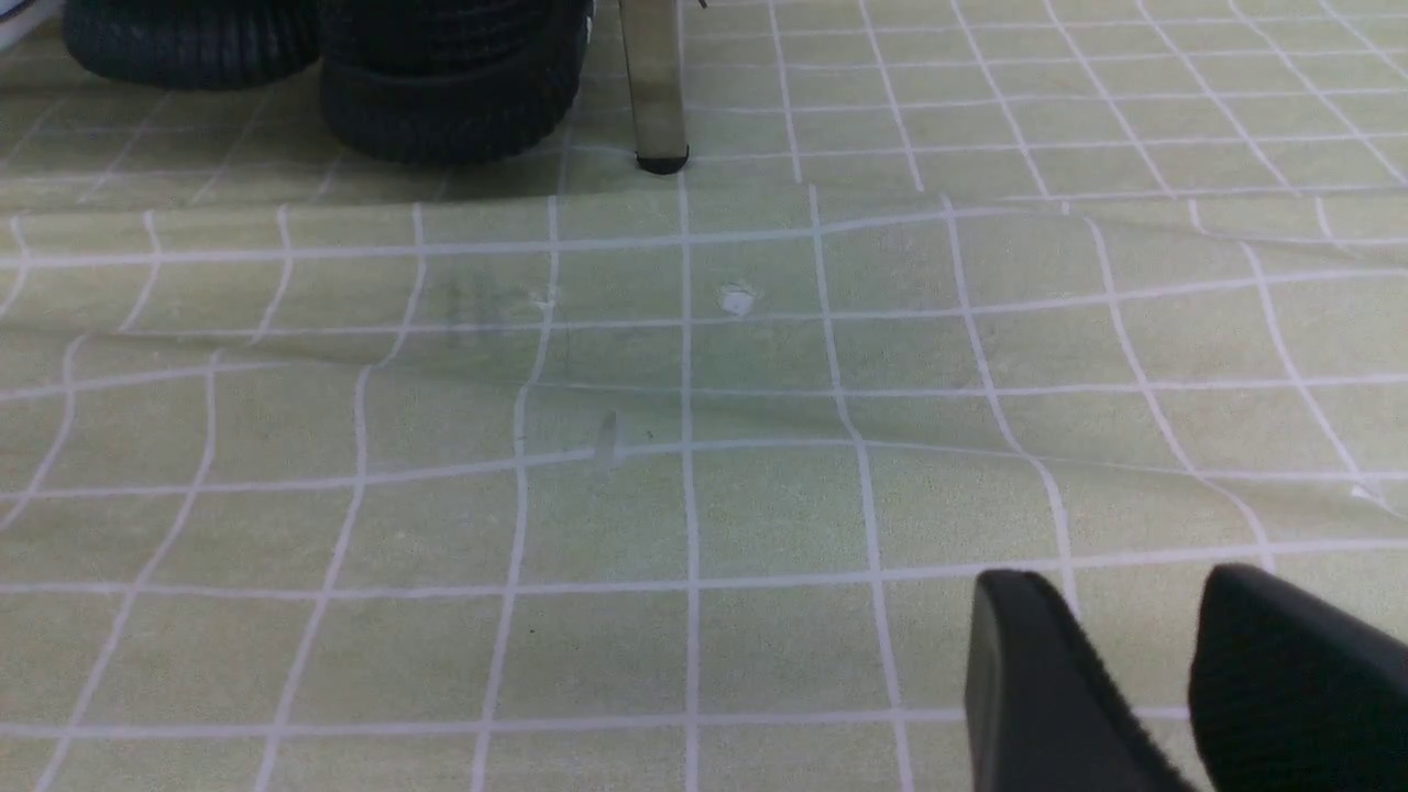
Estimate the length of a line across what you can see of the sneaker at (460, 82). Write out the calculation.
Actual size ≈ 9.9 cm
Opposite edges: (321, 82), (579, 82)
Apparent size = 579 - 321 = 258 px
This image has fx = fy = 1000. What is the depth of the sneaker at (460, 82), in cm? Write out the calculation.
Distance from the camera = focal length * actual size / apparent size = 1000 * 9.9 / 258 = 38.4 cm
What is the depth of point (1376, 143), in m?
0.414
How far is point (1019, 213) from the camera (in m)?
0.372
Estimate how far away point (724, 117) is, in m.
0.460
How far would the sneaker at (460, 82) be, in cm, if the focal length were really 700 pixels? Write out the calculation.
Distance from the camera = focal length * actual size / apparent size = 700 * 9.9 / 258 = 26.9 cm
